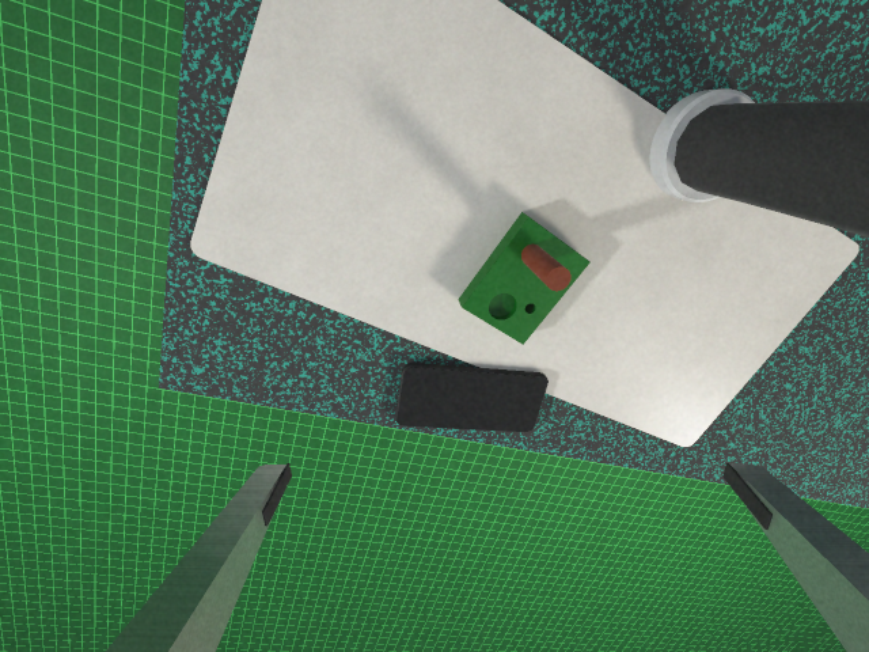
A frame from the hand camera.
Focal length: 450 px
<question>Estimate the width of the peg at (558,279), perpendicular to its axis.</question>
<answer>~19 millimetres</answer>
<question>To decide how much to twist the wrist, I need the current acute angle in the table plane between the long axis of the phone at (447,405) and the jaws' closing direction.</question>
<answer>~11°</answer>
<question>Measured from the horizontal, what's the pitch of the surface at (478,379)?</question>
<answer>~1°</answer>
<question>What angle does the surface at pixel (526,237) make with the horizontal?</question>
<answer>~3°</answer>
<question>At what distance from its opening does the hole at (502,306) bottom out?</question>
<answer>~8 millimetres</answer>
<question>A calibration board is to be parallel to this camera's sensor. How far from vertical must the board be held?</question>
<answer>~64°</answer>
